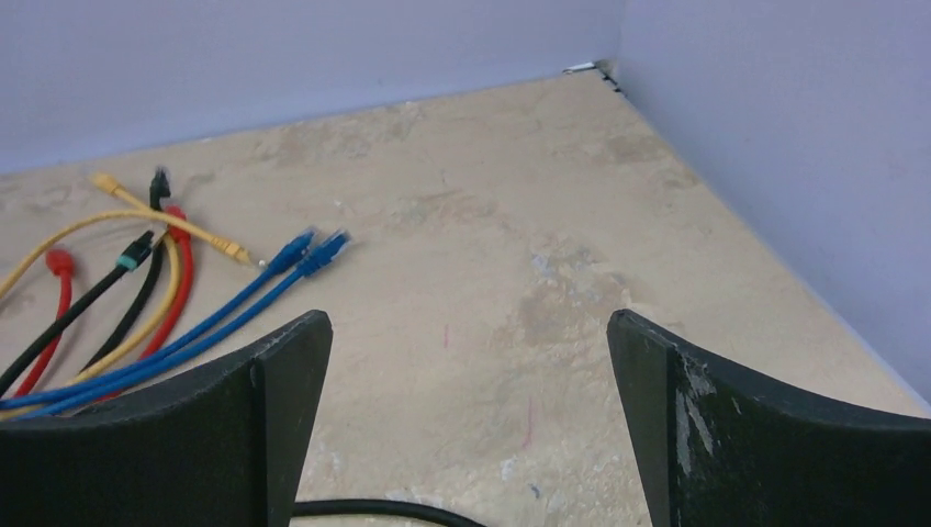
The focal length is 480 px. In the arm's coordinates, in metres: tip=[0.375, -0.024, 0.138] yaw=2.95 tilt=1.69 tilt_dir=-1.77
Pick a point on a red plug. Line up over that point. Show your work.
Red plug: at (59, 260)
Spot straight below the gripper: (491, 514)
Offset right in the image ~ -0.303 m
Offset up in the image ~ 0.167 m
Image right, in the arm's axes = (cos(yaw), sin(yaw)) = (cos(2.95), sin(2.95)) = (-0.982, 0.190)
Image up, in the arm's axes = (-sin(yaw), cos(yaw)) = (-0.190, -0.982)
Move = offset right * image right + offset up * image up = -0.303 * (-0.982, 0.190) + 0.167 * (-0.190, -0.982) = (0.266, -0.222) m
Target = tip + move = (0.375, -0.024) + (0.266, -0.222) = (0.641, -0.246) m
Distance to move = sqrt(0.266**2 + (-0.222)**2) = 0.346 m
Lined up to begin with (within 0.02 m)? 0.346 >= 0.02, so no
